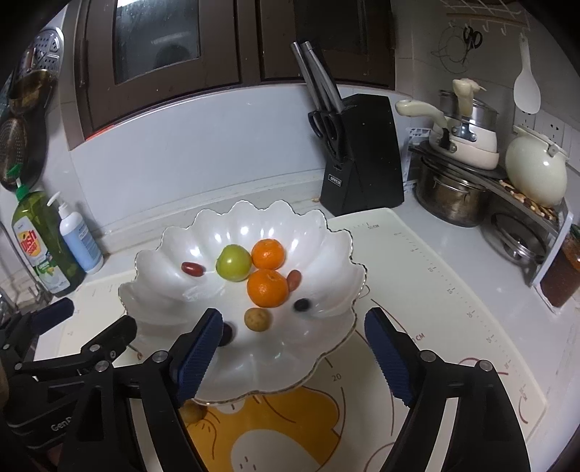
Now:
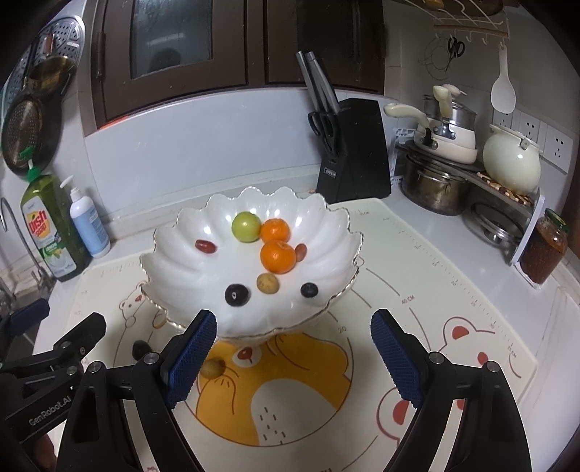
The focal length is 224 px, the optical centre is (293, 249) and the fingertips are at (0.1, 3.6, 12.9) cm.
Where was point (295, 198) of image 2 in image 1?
[292, 215]
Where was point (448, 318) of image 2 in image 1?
[461, 359]
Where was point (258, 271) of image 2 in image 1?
[246, 306]
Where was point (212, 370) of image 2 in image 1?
[191, 417]
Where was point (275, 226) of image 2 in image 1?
[267, 249]
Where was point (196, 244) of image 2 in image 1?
[182, 267]
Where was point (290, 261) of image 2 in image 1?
[281, 295]
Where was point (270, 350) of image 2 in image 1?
[254, 397]
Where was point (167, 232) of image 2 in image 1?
[149, 256]
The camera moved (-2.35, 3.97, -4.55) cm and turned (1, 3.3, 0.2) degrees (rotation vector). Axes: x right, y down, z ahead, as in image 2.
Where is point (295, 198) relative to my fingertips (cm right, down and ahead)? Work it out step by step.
Match in image 1: (292, 215)
Lens distortion: small
With the camera's turn undone = (292, 215) rotated by (-1, -3.3, -0.2) degrees = (279, 219)
Parallax in y = 219 − 198 = 21 px
Pixels from centre = 219 − 249 = -30 px
Depth = (focal length × move down − pixels from centre × move ahead) / parallax = (224 × 3.97 − (-30) × (-4.55)) / 21 = (889.28 − 136.5) / 21 = 752.78 / 21 = 35.8 cm
Right of the camera = (x − centre x) × depth / focal length = (295 − 293) × 35.8 / 224 = 0.3 cm
Down from the camera = (y − centre y) × depth / focal length = (198 − 249) × 35.8 / 224 = -8.2 cm
From the fingertips = (right, down, depth) − fingertips = (0.3, -8.2, 35.8) − (0.1, 3.6, 12.9) = (0.2, -11.8, 22.9) cm
Between the fingers? no
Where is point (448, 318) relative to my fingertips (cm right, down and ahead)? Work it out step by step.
Match in image 1: (461, 359)
Lens distortion: too large to triangulate
Estimated depth ≈ 23.9 cm
Right of the camera ≈ 21.0 cm
Down from the camera ≈ 9.2 cm
From the fingertips = (right, down, depth) − fingertips = (21.0, 9.2, 23.9) − (0.1, 3.6, 12.9) = (20.9, 5.6, 11.0) cm
Between the fingers? no
